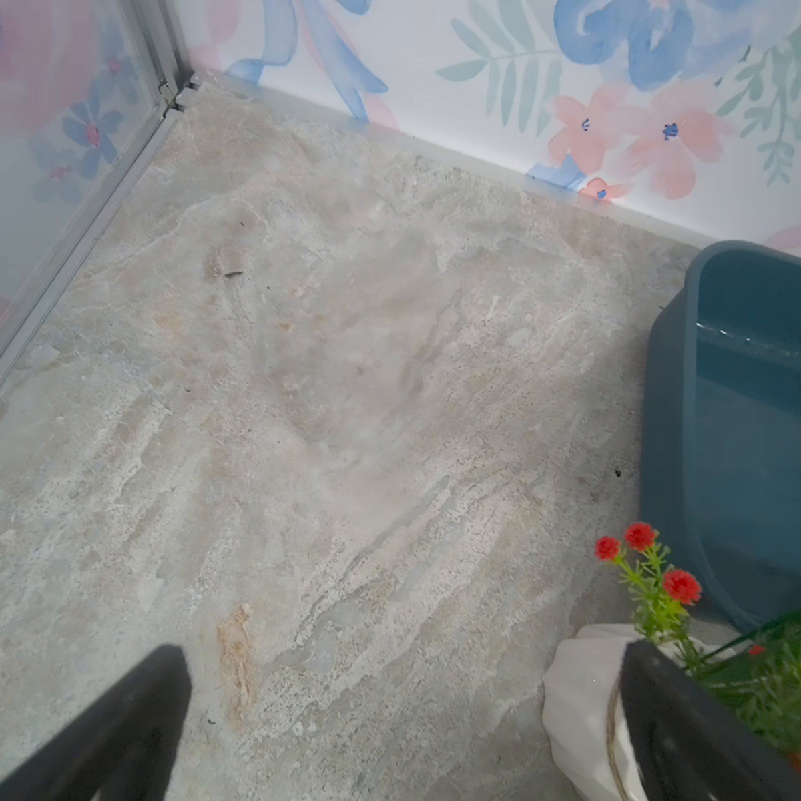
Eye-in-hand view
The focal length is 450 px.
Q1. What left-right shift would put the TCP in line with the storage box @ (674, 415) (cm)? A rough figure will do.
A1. right: 16cm

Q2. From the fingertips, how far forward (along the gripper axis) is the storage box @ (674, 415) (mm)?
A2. 179mm

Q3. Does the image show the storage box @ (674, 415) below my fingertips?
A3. no

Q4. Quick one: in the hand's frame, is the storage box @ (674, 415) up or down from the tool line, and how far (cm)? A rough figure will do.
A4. down: 4cm

